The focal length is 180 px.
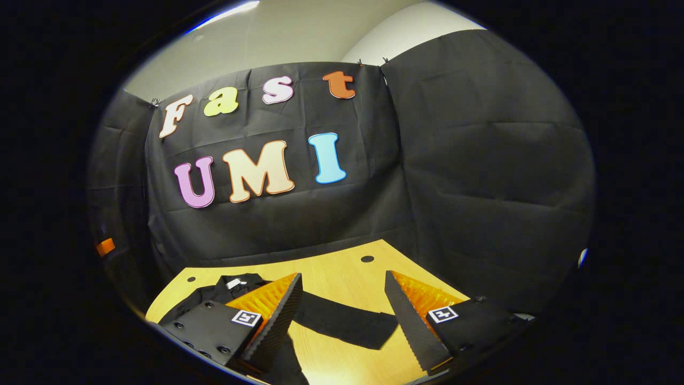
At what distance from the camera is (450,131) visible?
0.66 metres

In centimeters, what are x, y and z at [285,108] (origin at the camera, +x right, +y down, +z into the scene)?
(-32.1, -69.8, 88.6)

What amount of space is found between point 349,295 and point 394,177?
86.7cm

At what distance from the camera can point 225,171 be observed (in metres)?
0.81

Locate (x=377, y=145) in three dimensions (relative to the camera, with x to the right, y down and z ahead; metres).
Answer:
(0.244, -0.447, 1.004)

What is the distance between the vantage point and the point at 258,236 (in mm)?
896

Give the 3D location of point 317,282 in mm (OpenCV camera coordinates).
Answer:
(-67, 275, 533)

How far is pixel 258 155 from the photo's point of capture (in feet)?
2.86

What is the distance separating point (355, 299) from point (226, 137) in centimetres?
109.2

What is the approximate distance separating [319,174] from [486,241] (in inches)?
38.09

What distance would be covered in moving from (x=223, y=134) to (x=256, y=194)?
1.572 feet

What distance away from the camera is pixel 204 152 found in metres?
0.75

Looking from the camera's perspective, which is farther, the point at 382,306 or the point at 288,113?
the point at 288,113

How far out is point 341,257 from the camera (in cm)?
70.7

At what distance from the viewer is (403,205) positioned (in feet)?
3.54

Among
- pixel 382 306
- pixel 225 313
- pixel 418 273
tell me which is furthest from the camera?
pixel 418 273

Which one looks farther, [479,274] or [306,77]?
[306,77]

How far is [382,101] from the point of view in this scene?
0.96 meters

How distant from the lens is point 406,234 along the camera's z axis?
1.11 m

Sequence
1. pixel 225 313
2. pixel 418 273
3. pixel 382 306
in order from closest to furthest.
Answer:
pixel 225 313
pixel 382 306
pixel 418 273

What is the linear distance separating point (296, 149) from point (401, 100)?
0.76 m

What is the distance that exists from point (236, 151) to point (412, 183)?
3.498 ft

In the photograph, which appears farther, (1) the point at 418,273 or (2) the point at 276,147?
(2) the point at 276,147
